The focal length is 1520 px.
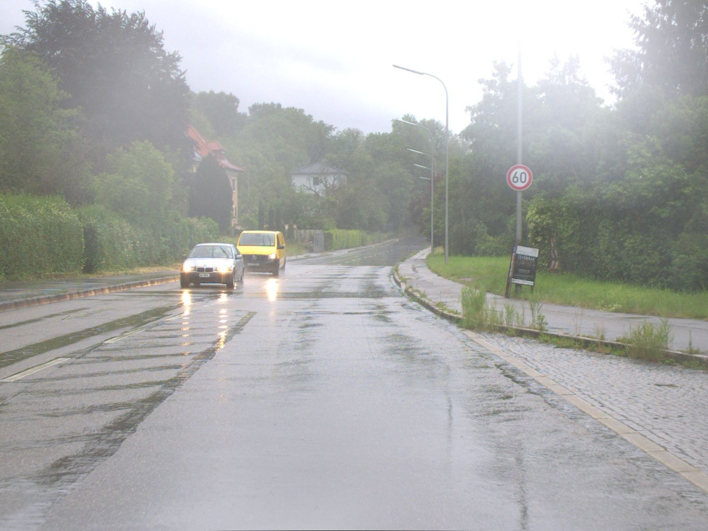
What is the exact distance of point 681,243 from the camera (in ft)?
119

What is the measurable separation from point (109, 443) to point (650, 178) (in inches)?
1094

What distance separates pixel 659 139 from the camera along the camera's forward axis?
1542 inches

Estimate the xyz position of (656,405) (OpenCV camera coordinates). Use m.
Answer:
(2.77, 1.27, 13.91)

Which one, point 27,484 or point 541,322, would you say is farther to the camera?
point 541,322

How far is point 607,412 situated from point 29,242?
110 feet

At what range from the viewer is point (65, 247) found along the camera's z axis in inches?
1907

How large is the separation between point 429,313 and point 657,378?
1829 centimetres

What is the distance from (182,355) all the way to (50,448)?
26.2 ft

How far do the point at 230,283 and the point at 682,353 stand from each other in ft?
93.9

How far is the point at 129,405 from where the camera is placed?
13.0 meters

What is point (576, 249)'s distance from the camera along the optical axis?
4650cm

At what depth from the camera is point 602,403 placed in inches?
548

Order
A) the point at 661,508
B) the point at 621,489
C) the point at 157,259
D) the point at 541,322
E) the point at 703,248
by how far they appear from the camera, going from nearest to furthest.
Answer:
the point at 661,508
the point at 621,489
the point at 541,322
the point at 703,248
the point at 157,259

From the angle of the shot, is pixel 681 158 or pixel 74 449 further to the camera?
pixel 681 158

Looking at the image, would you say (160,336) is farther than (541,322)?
No

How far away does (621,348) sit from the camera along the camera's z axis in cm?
2093

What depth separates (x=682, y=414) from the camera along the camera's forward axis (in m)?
13.2

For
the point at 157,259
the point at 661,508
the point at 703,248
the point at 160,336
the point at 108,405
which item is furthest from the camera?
the point at 157,259

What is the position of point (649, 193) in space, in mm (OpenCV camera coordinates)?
(7262, -1759, 37321)

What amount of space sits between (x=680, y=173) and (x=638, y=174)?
158 inches

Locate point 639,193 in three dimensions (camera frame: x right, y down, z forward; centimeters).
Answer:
(713, -179, 3795)

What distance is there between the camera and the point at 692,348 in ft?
63.8
